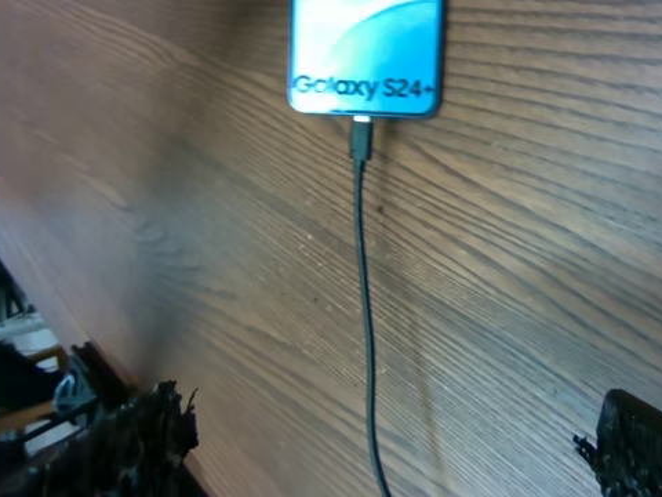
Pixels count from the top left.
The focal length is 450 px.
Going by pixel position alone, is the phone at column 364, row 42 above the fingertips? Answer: yes
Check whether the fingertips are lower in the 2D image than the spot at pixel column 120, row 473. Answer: no
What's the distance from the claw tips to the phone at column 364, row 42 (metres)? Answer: 0.201 m
